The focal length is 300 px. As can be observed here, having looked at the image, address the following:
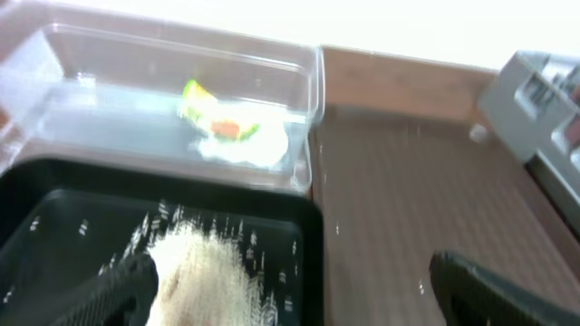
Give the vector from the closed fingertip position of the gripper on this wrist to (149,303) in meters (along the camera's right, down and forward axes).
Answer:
(-0.044, 0.010, -0.004)

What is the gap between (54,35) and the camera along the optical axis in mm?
332

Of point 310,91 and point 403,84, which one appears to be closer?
point 310,91

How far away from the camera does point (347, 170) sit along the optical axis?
36.1 cm

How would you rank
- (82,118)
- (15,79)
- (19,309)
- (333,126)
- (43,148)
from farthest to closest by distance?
(333,126), (43,148), (82,118), (15,79), (19,309)

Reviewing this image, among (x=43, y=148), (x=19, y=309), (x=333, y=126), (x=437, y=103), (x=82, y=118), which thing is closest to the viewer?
(x=19, y=309)

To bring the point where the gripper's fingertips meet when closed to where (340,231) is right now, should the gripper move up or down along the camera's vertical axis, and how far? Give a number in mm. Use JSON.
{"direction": "down", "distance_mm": 36}

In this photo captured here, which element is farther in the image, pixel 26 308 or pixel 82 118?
pixel 82 118

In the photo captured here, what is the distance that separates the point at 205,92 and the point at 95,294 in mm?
358

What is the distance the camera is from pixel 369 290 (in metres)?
0.27

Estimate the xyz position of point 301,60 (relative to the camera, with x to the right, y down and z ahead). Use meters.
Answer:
(0.011, -0.124, 0.352)

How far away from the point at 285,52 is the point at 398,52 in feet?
1.15

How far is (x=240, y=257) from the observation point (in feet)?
0.87

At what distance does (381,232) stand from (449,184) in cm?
13.5

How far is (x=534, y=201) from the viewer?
37.5 cm

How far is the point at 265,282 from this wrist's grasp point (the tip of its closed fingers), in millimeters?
177

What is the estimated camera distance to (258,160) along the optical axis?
0.33 m

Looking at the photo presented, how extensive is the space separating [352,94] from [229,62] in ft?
0.68

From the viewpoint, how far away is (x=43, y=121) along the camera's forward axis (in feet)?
0.95

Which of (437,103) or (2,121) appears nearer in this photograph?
(2,121)

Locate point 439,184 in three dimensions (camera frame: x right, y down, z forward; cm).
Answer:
(18.8, 2.6, 37.3)

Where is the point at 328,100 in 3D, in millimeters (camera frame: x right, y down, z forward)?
(56, -97, 455)

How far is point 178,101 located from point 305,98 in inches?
5.83

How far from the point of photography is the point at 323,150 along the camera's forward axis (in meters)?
0.38

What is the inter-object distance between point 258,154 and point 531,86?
414mm

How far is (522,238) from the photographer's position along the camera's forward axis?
334mm

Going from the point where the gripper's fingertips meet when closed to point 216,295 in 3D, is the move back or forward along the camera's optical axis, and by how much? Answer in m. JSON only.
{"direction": "forward", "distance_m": 0.146}
